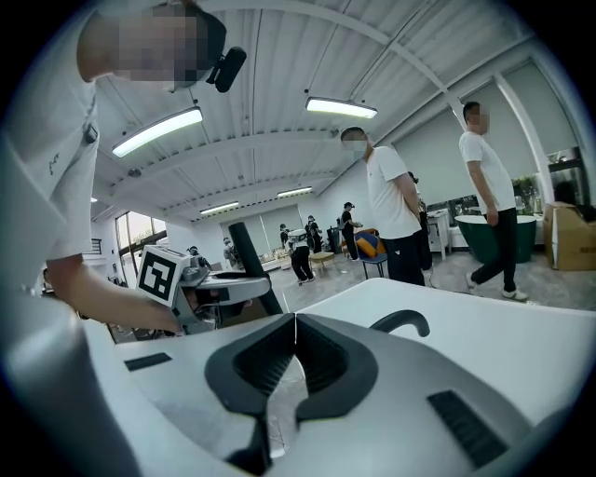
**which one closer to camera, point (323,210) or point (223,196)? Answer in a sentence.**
Pretty sure it's point (223,196).

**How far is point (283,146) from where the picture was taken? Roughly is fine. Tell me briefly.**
Looks like 243 cm.

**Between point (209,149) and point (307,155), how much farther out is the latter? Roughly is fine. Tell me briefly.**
Approximately 124 cm.

